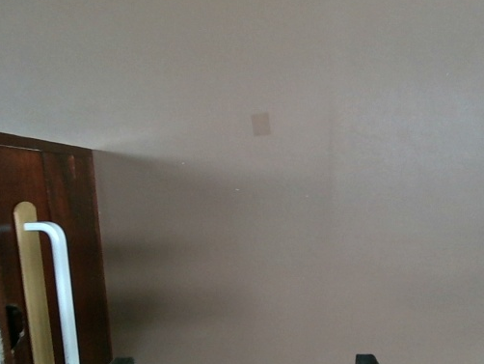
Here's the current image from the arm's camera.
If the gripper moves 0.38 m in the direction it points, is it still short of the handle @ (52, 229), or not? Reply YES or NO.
NO.

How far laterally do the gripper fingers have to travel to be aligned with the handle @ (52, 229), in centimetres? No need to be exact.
Roughly 20 cm to the left for the handle @ (52, 229).

